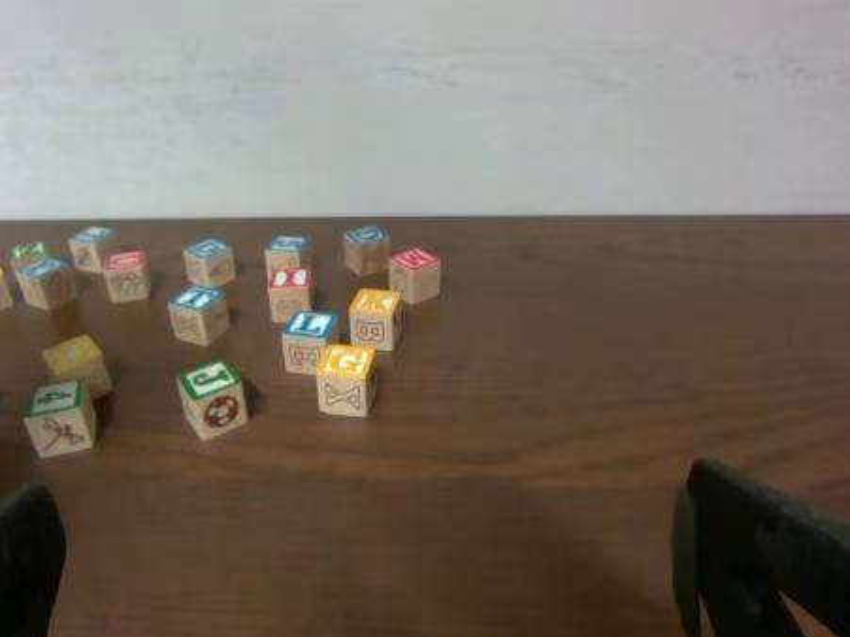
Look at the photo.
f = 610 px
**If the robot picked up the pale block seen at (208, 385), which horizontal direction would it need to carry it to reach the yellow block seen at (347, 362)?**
right

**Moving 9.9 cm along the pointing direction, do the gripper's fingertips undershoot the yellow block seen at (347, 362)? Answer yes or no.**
yes

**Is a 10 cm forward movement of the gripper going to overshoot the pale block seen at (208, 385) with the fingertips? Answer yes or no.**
no

